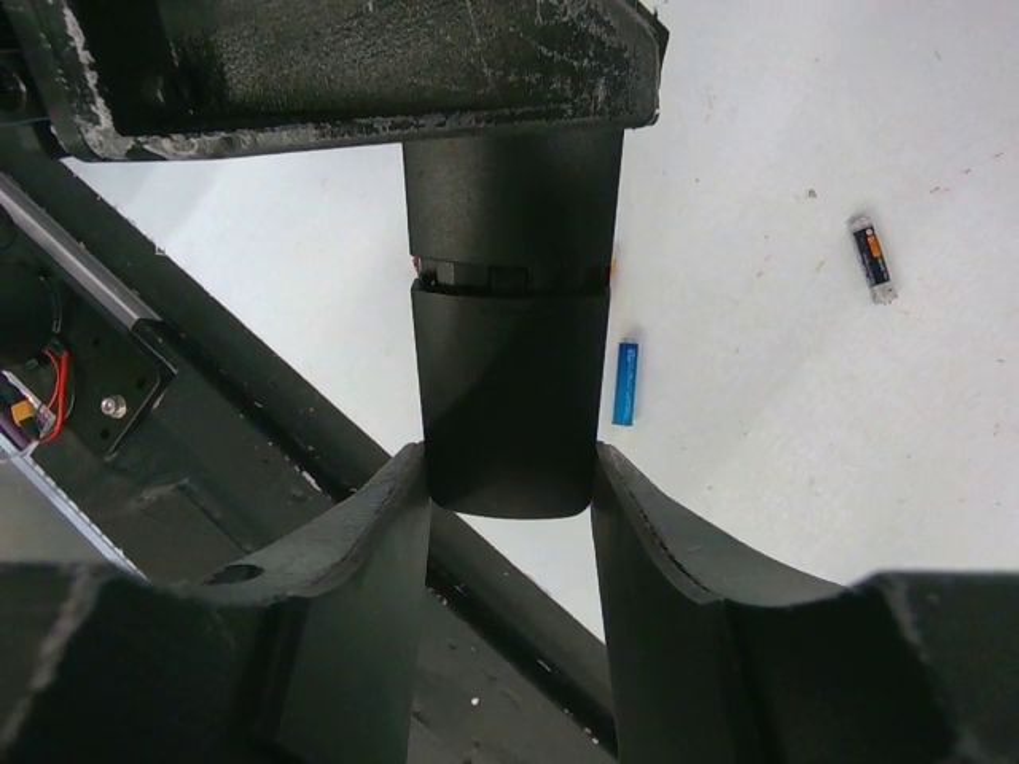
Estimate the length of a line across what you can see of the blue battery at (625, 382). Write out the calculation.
Physical size ~ 4.4 cm
Opposite edges: (622, 425), (629, 341)
Apparent size = sqrt((629 - 622)**2 + (425 - 341)**2) = 84 px
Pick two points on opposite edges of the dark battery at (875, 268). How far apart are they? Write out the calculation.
Physical size ~ 4.5 cm
Opposite edges: (859, 217), (887, 303)
Apparent size = sqrt((887 - 859)**2 + (303 - 217)**2) = 90 px
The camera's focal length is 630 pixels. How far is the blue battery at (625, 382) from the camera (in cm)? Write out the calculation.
Depth = focal length * physical size / apparent size = 630 * 4.4 / 84 = 33.0 cm
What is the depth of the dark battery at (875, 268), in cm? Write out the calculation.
Depth = focal length * physical size / apparent size = 630 * 4.5 / 90 = 31.5 cm
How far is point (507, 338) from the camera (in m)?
0.12
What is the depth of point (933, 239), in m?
0.30
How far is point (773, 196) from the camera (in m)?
0.31
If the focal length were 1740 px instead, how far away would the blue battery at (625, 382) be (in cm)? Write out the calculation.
Depth = focal length * physical size / apparent size = 1740 * 4.4 / 84 = 91.1 cm
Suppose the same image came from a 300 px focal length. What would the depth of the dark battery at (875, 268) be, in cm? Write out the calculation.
Depth = focal length * physical size / apparent size = 300 * 4.5 / 90 = 15.0 cm
